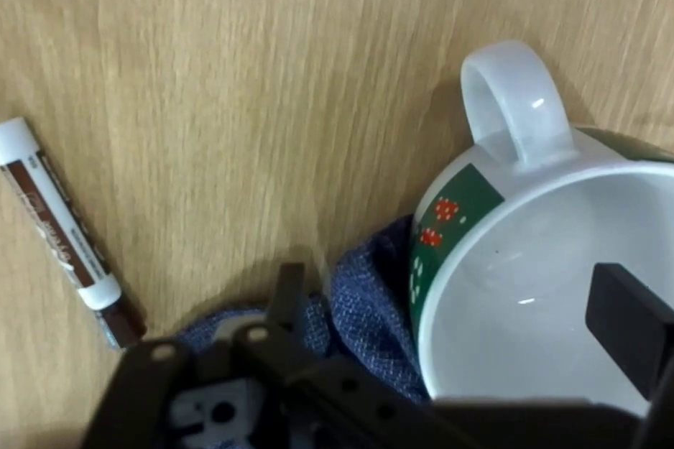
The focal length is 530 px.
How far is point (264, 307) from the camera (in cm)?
25.4
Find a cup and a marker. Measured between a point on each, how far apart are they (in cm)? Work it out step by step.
Cup: pixel (534, 193), depth ≈ 14.5 cm
Marker: pixel (8, 139), depth ≈ 21.2 cm
Gap across the image ≈ 18.9 cm
Depth gap = 21.2 - 14.5 = 6.7 cm
Straight-line distance = √(gap across the image² + depth gap²) = √(18.9² + 6.7²) = 20.1 cm
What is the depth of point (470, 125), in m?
0.20
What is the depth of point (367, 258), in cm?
18.6
